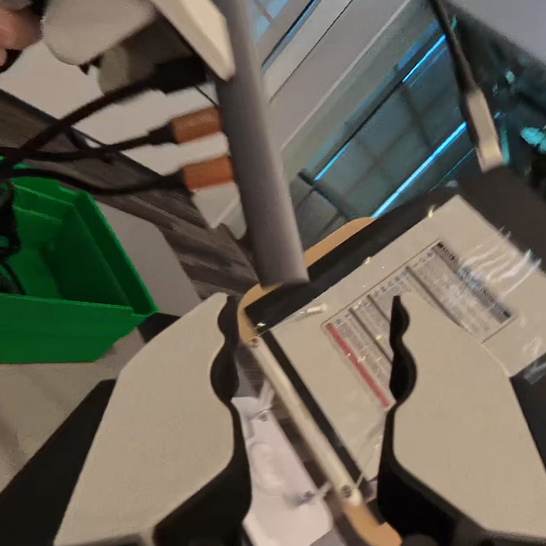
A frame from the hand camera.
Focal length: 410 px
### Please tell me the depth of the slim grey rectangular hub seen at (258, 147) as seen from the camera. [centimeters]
18.2 cm

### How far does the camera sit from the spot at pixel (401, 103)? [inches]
180.9 in

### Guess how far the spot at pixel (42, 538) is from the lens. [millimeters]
62 mm

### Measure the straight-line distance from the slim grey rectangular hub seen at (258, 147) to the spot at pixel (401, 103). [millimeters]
4965 mm

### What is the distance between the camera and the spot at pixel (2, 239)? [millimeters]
511 mm

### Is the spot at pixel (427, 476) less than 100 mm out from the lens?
Yep

